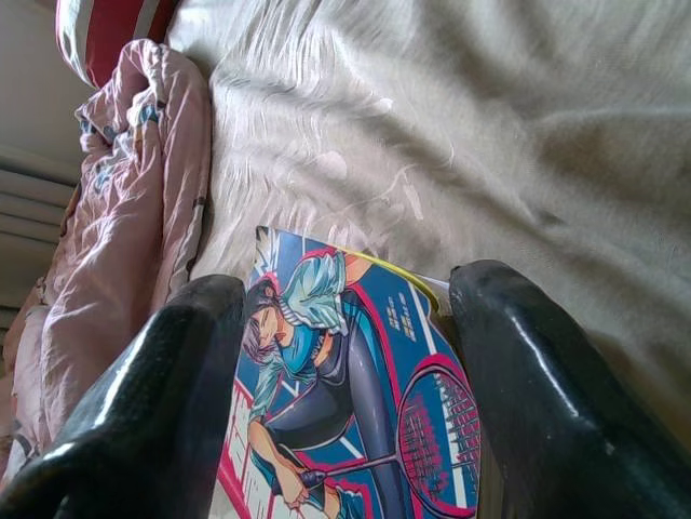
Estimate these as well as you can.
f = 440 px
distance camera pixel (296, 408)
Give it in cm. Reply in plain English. Looks like 18.8 centimeters.
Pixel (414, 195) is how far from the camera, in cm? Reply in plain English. Somewhere near 17.2 centimeters.
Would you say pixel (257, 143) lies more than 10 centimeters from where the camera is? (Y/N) Y
